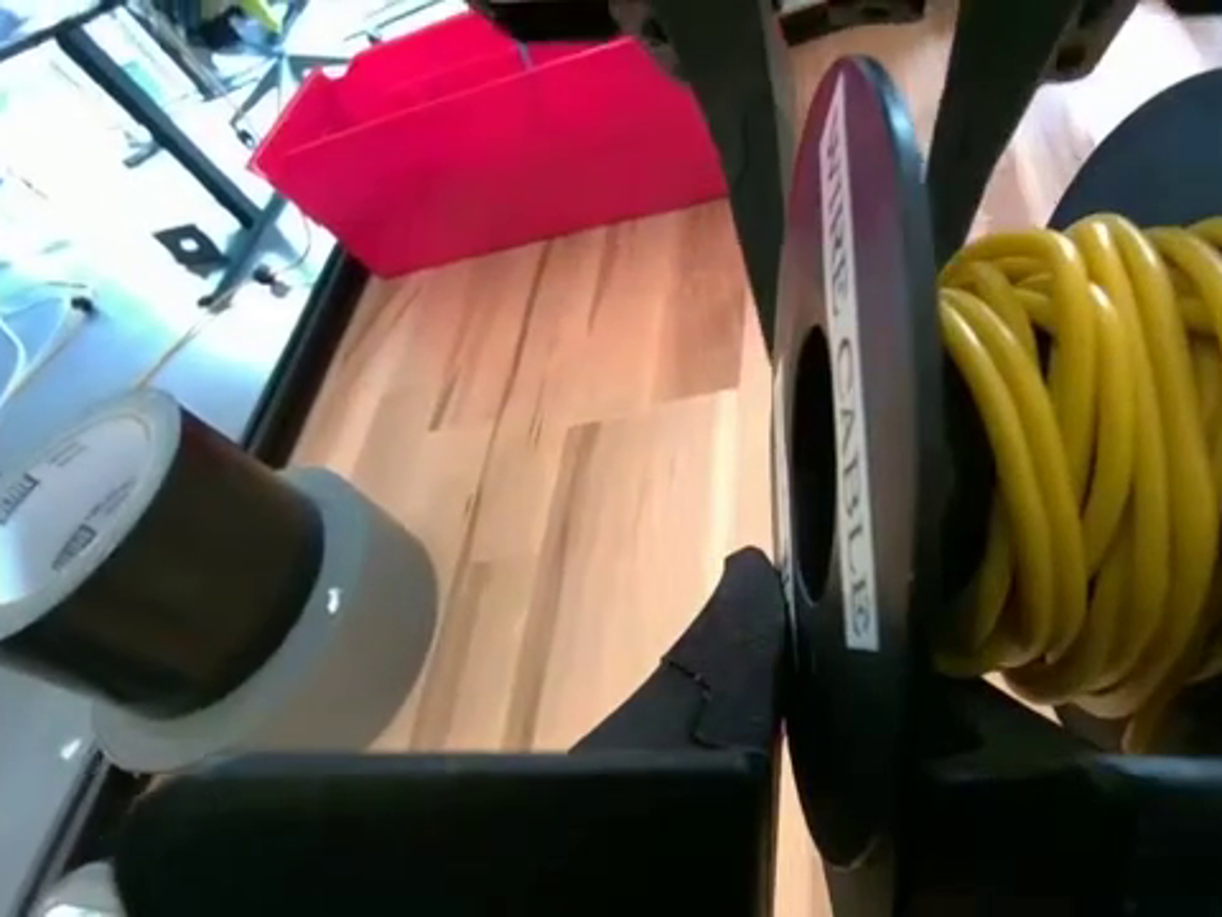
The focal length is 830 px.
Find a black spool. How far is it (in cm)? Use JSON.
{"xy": [161, 627], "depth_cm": 28.2}
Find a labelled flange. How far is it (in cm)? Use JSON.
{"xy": [861, 459], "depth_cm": 6.7}
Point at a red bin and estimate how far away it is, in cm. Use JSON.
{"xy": [482, 143], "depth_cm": 44.5}
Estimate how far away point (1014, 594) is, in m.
0.082
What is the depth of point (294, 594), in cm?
31.7
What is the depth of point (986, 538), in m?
0.082
